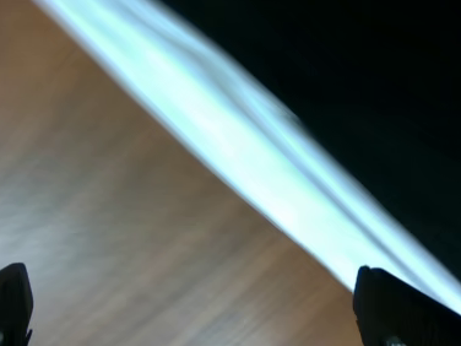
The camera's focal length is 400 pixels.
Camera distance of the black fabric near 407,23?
Around 152 millimeters.
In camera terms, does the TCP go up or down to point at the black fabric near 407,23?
Needs to go up.
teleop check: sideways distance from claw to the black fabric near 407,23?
I'd say 79 millimeters to the right.
